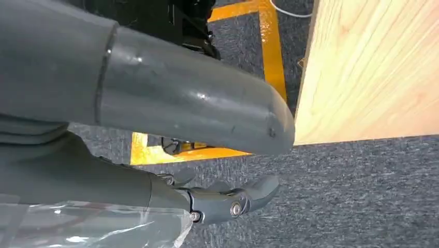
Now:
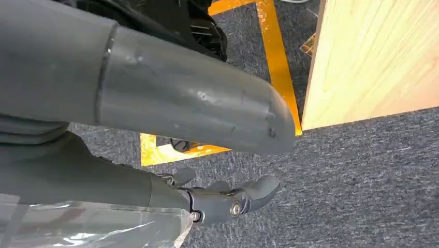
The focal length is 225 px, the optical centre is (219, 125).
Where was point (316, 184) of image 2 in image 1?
[299, 200]
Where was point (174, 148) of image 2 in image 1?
[165, 150]
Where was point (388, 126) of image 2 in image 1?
[375, 150]
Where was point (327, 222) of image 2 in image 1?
[306, 239]
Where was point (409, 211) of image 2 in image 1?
[386, 235]
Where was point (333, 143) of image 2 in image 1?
[320, 161]
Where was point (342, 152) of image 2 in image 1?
[328, 170]
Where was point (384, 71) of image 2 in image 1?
[371, 102]
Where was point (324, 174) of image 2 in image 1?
[308, 191]
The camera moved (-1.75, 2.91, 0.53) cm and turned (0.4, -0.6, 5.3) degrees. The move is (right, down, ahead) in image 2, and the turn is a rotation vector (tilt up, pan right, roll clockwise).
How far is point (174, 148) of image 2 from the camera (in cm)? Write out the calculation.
Match in image 1: (165, 150)
Lens distortion: small
With the camera's turn undone = (165, 150) rotated by (-0.4, 0.6, -5.3) degrees = (170, 156)
Parallax in y = 156 − 148 = 8 px, too small to triangulate
Estimated depth ≈ 74.3 cm
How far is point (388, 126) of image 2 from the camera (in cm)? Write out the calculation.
Match in image 1: (375, 150)
Lens distortion: small
With the camera's turn undone = (375, 150) rotated by (-0.4, 0.6, -5.3) degrees = (380, 137)
Parallax in y = 137 − 126 = 11 px
Pixels from centre = 137 − 125 = 12 px
Depth = (focal length × move down − pixels from centre × move ahead) / parallax = (225 × 2.91 − 12 × 0.53) / 11 = (654.75 − 6.36) / 11 = 648.39 / 11 = 58.9 cm
